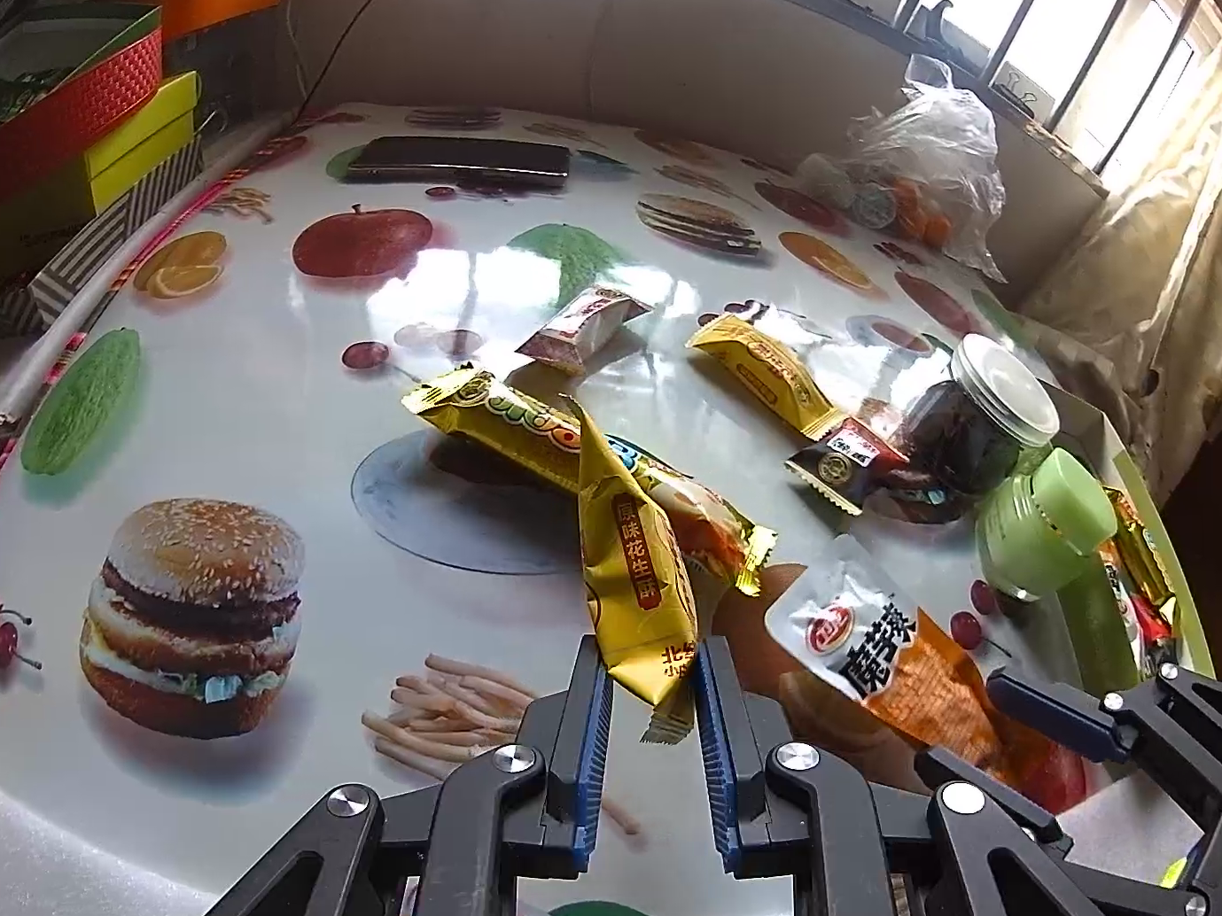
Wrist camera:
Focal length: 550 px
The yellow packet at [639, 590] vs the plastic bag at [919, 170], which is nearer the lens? the yellow packet
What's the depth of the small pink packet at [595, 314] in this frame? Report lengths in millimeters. approximately 221 mm
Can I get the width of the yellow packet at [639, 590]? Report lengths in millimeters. approximately 20 mm
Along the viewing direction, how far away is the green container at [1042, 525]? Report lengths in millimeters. approximately 195 mm
